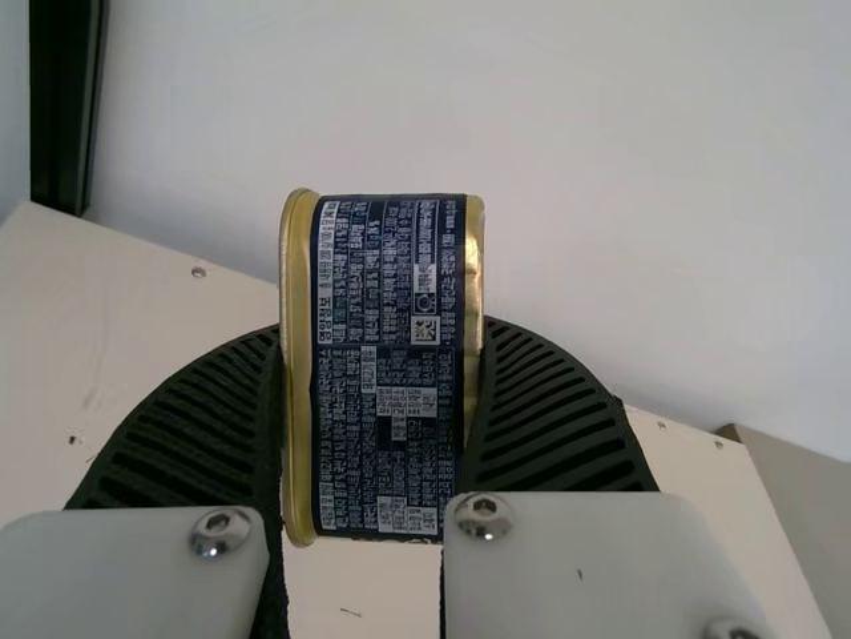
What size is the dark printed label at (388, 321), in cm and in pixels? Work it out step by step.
True size ≈ 7.6 cm
Edges: (388, 197), (388, 535)
Apparent size = 535 − 197 = 338 px
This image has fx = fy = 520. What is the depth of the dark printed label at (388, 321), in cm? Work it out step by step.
Distance = focal length × true size ÷ apparent size = 520 × 7.6 ÷ 338 = 11.7 cm
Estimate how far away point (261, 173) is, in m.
0.530
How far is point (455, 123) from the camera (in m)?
0.494
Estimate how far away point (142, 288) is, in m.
0.501
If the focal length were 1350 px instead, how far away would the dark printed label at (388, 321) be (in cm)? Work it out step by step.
Distance = focal length × true size ÷ apparent size = 1350 × 7.6 ÷ 338 = 30.4 cm
